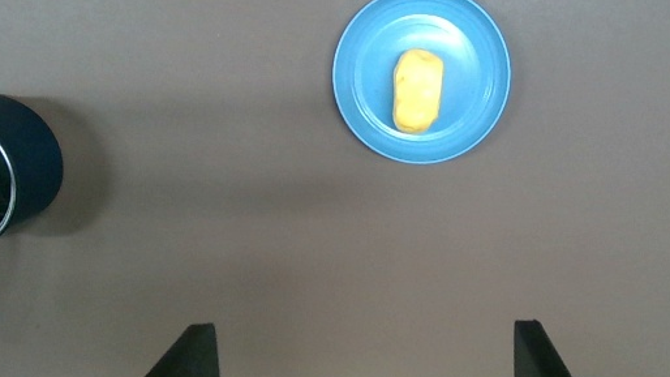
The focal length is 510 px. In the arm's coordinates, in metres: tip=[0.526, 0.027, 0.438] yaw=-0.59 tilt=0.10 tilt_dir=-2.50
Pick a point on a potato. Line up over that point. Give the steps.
Potato: at (420, 88)
Going straight down, the gripper lands at: (398, 124)
Gap right in the image ≈ 0.024 m
Gap up in the image ≈ 0.040 m
Image right, in the arm's axes = (cos(yaw), sin(yaw)) = (cos(-0.59), sin(-0.59)) = (0.831, -0.556)
Image up, in the arm's axes = (-sin(yaw), cos(yaw)) = (0.556, 0.831)
Move = gap right · image right + gap up · image up = 0.024 · (0.831, -0.556) + 0.040 · (0.556, 0.831) = (0.042, 0.020) m
New position = tip + move = (0.526, 0.027) + (0.042, 0.020) = (0.568, 0.047) m
Distance to move = √(0.042² + 0.020²) = 0.047 m
Lined up already (within 0.02 m)? 0.047 ≥ 0.02, so no
